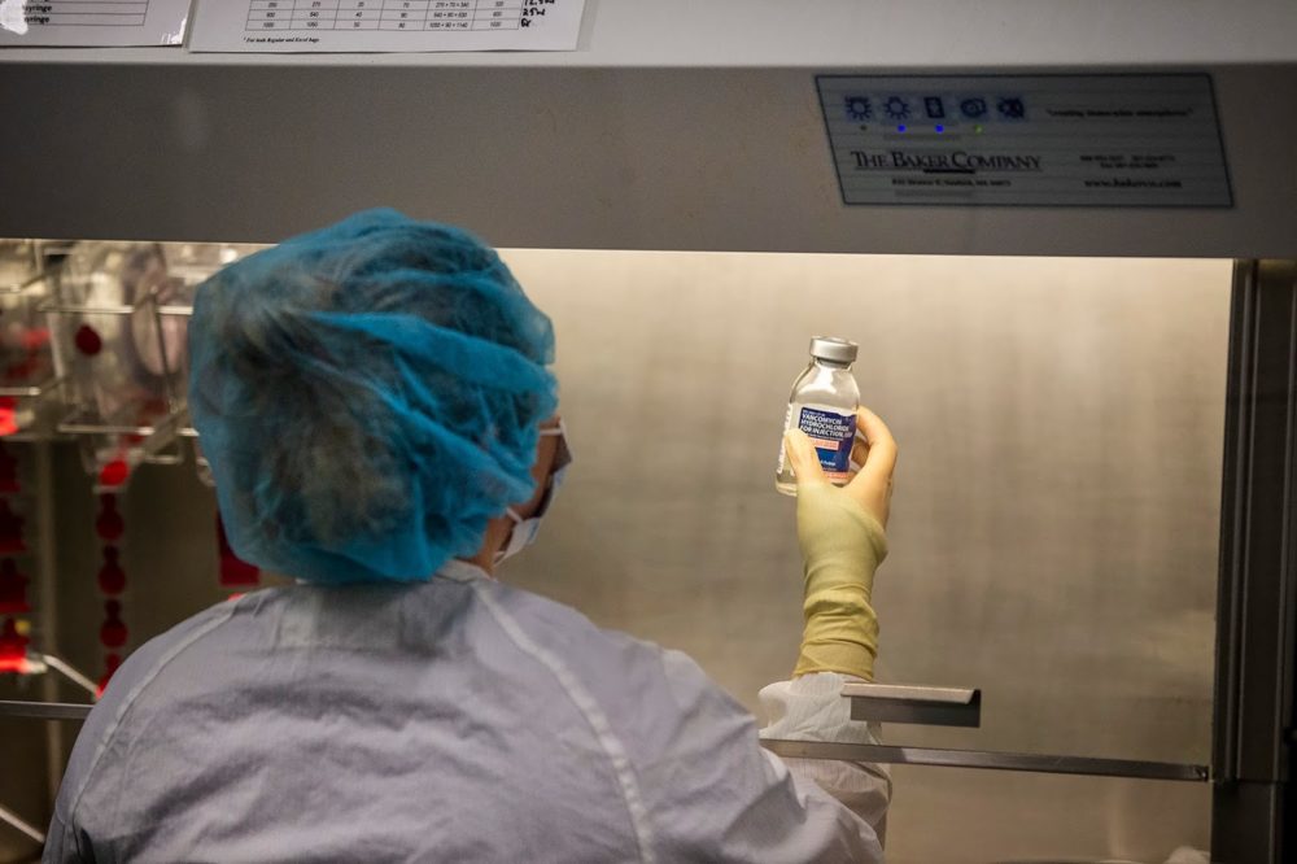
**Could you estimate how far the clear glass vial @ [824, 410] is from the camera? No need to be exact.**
1.7 m

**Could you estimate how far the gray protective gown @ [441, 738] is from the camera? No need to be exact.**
1.3 m

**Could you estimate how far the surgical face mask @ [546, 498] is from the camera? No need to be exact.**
1.5 m

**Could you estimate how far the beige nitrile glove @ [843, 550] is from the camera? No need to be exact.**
1.6 m

